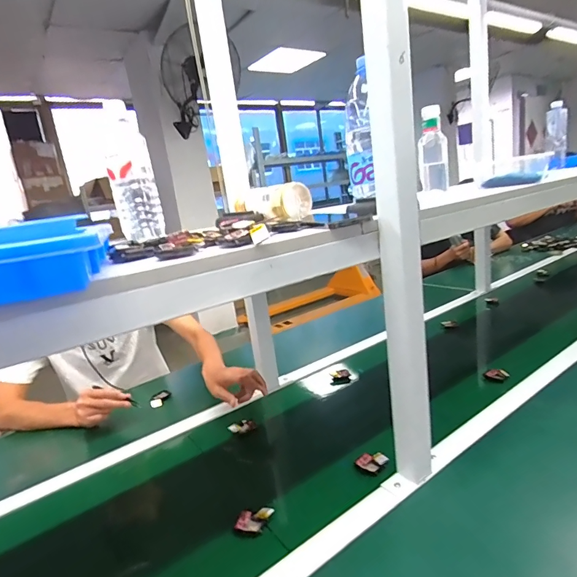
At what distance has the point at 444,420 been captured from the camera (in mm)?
2011

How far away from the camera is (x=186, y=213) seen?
270.2 cm

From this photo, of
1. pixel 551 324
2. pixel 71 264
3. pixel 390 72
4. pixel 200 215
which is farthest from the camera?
pixel 200 215

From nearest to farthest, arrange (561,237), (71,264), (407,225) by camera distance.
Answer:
1. (71,264)
2. (407,225)
3. (561,237)

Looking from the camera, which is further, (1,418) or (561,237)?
(561,237)

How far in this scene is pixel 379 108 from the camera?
0.50 m

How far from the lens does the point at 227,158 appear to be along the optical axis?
0.85 metres

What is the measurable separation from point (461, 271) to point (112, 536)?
150.2 cm

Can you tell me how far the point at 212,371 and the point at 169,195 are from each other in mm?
2062

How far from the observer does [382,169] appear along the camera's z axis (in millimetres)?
521

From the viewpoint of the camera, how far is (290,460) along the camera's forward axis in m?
1.01

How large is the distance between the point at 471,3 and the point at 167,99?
176.1 centimetres

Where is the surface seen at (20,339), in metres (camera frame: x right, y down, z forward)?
(-0.216, 0.041, 0.319)

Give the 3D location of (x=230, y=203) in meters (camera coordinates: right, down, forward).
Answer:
(-0.128, -0.188, 0.876)

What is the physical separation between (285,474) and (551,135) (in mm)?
1315

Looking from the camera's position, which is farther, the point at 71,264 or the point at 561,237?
the point at 561,237

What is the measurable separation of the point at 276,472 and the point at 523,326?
1116 millimetres

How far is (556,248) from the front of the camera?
65.49 inches

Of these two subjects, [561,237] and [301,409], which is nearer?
[301,409]

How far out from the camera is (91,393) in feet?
2.77

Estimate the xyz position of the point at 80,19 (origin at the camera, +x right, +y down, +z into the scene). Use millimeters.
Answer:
(-1158, -1500, 2209)

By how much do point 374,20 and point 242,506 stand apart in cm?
107.3

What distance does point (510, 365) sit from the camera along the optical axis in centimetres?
170.5
